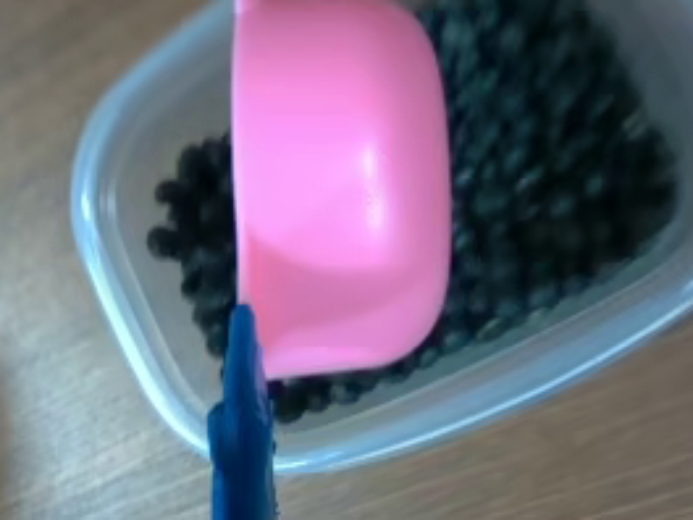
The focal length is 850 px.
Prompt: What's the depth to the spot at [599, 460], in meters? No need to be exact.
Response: Around 0.26 meters.

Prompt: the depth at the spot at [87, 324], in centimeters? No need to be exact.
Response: Around 31 centimeters.

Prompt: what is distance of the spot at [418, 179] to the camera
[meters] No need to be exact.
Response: Around 0.16 meters.

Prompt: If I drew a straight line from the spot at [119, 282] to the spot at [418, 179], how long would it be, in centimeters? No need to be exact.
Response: Around 10 centimeters.

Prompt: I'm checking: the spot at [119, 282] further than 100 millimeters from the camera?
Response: Yep.

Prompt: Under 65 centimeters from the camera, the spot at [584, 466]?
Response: Yep.

